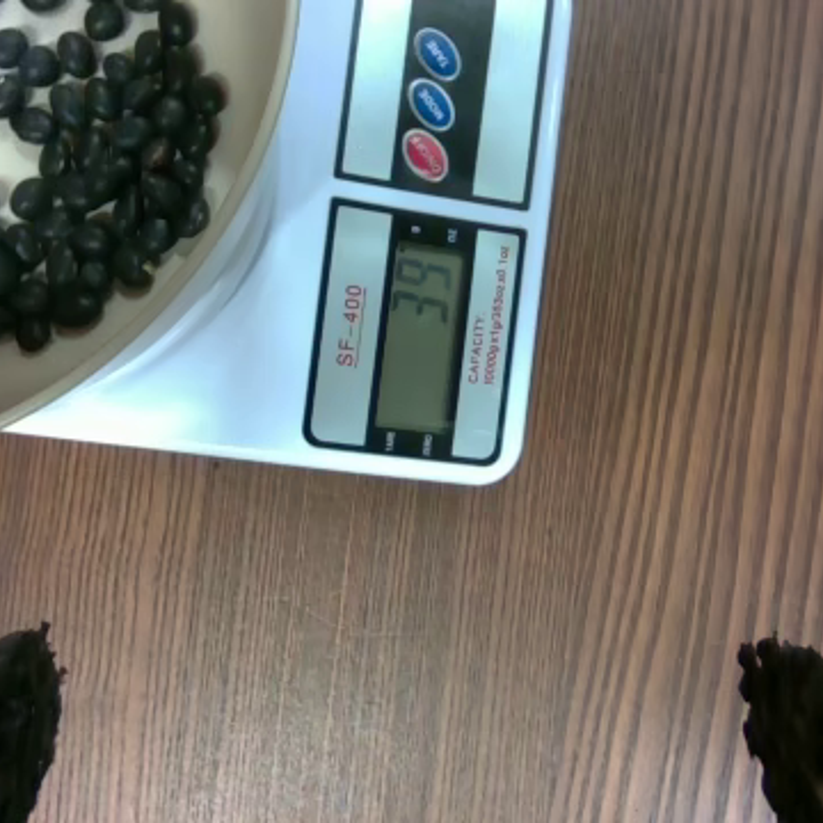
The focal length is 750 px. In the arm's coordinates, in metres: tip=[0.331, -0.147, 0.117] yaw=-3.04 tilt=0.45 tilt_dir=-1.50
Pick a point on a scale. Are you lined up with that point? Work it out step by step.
Scale: at (248, 344)
Where the gripper would land: (412, 525)
Offset right in the picture ≈ -0.044 m
Offset up in the picture ≈ 0.052 m
Picture right, in the arm's axes = (cos(yaw), sin(yaw)) = (cos(-3.04), sin(-3.04)) = (-0.995, -0.101)
Picture up, in the arm's axes = (-sin(yaw), cos(yaw)) = (0.101, -0.995)
Move = offset right × picture right + offset up × picture up = -0.044 × (-0.995, -0.101) + 0.052 × (0.101, -0.995) = (0.049, -0.047) m
New position = tip + move = (0.331, -0.147) + (0.049, -0.047) = (0.380, -0.194) m
Length of the move = √(0.049² + (-0.047)²) = 0.068 m
Lined up (within 0.02 m)? 0.068 ≥ 0.02, so no
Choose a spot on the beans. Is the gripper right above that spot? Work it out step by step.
Beans: at (30, 206)
Where the gripper would land: (412, 525)
Offset right in the picture ≈ -0.091 m
Offset up in the picture ≈ 0.082 m
Picture right, in the arm's axes = (cos(yaw), sin(yaw)) = (cos(-3.04), sin(-3.04)) = (-0.995, -0.101)
Picture up, in the arm's axes = (-sin(yaw), cos(yaw)) = (0.101, -0.995)
Move = offset right × picture right + offset up × picture up = -0.091 × (-0.995, -0.101) + 0.082 × (0.101, -0.995) = (0.099, -0.072) m
New position = tip + move = (0.331, -0.147) + (0.099, -0.072) = (0.430, -0.219) m
Length of the move = √(0.099² + (-0.072)²) = 0.122 m
Lined up (within 0.02 m)? 0.122 ≥ 0.02, so no
